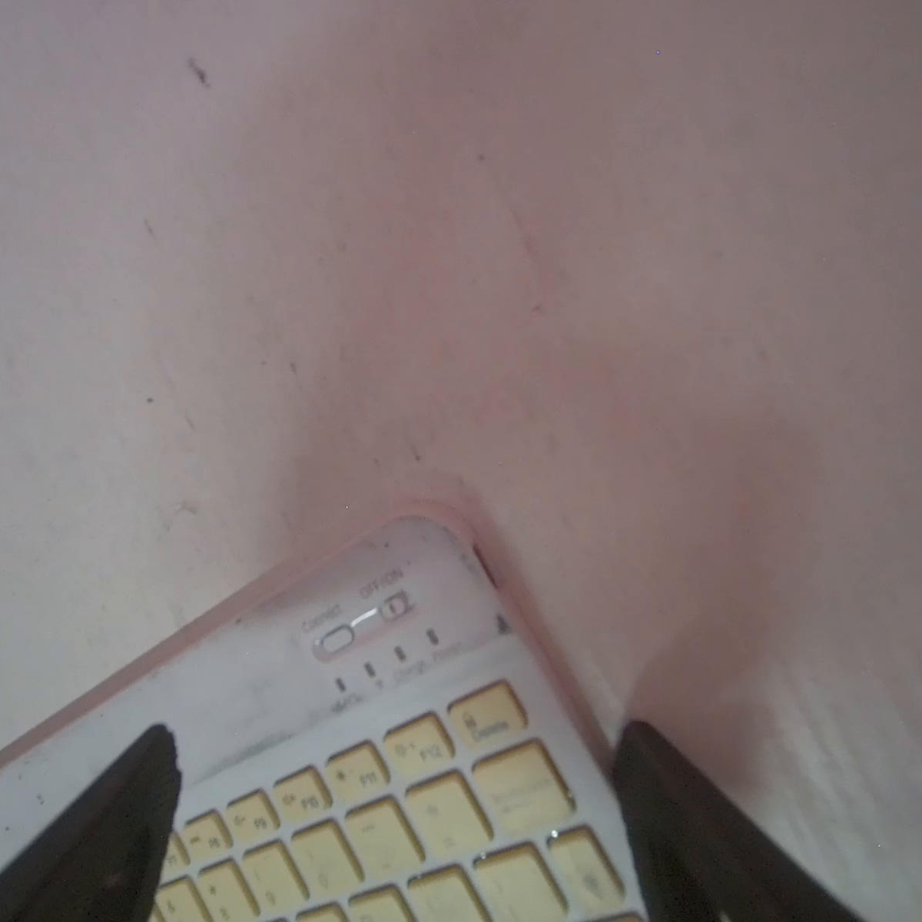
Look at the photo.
[request] Measure the gap from the fingertips to the yellow-keyed keypad at (513, 878).
(1) 3.1 cm (2) 0.7 cm (3) 1.9 cm (4) 1.2 cm
[reply] (1) 3.1 cm
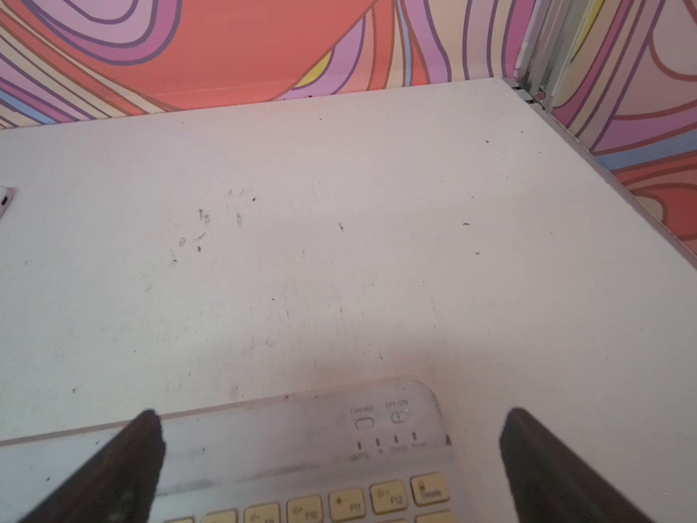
[request] Measure the gap from the fingertips to the yellow-keyed keypad at (303, 507).
(1) 49.0 cm (2) 25.8 cm (3) 13.5 cm (4) 7.1 cm
[reply] (4) 7.1 cm
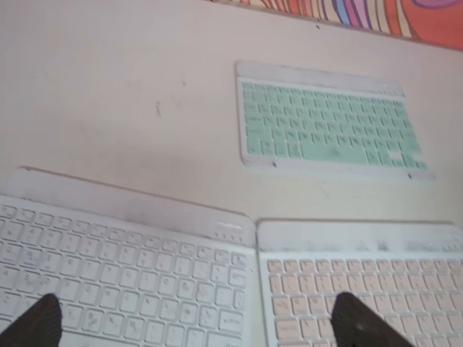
[request] Measure the gap from the fingertips to the green keypad at (309, 125).
(1) 16.1 cm (2) 30.2 cm (3) 107.0 cm (4) 56.9 cm
[reply] (2) 30.2 cm
